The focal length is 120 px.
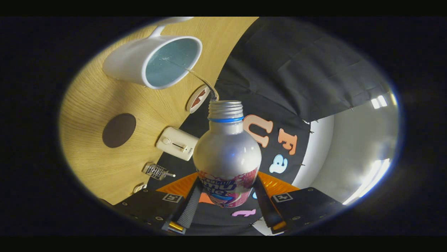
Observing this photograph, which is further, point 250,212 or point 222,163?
point 250,212

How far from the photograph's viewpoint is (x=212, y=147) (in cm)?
9.2

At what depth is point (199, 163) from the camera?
97 millimetres

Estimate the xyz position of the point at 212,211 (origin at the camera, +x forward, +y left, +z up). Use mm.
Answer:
(646, 90, -727)

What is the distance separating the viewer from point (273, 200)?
0.07 m

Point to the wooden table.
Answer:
[89,104]

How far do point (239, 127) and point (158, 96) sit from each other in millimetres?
256

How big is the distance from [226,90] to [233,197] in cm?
92.2

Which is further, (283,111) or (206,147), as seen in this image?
(283,111)

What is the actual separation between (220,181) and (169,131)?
0.44 metres

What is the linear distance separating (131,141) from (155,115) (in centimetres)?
11.4

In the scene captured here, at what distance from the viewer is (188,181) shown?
0.368 ft

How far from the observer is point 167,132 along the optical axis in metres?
0.46

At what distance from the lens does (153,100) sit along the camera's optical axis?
245 mm

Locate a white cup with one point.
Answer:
(154, 62)

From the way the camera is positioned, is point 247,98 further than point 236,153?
Yes

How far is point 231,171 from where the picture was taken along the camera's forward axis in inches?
3.43

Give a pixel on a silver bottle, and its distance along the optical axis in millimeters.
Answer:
(227, 155), 88 millimeters

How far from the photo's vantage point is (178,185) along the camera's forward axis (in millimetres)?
102

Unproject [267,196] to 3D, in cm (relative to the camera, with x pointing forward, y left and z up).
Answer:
(7.9, -3.8, -7.0)
